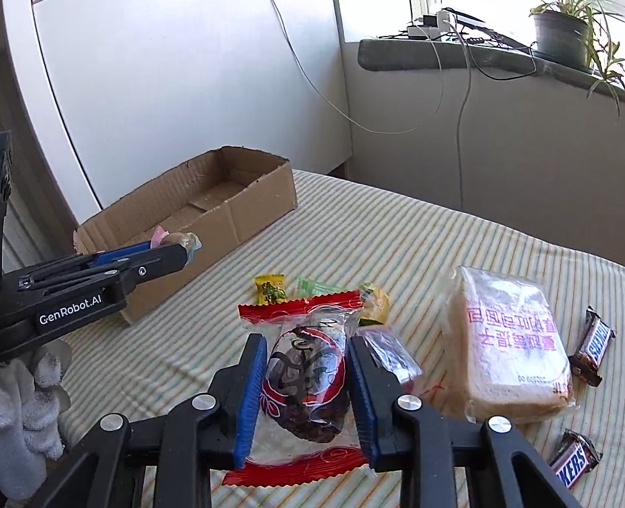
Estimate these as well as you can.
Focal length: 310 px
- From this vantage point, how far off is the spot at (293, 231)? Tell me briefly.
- Roughly 34.3 centimeters from the viewpoint.
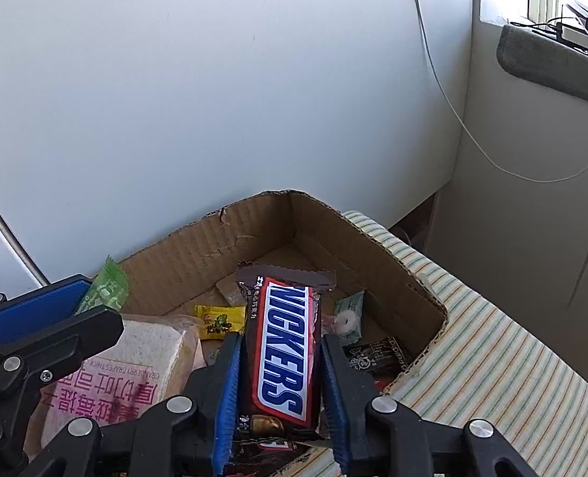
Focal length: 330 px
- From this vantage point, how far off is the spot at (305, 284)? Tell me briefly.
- Roughly 12.8 centimeters from the viewpoint.
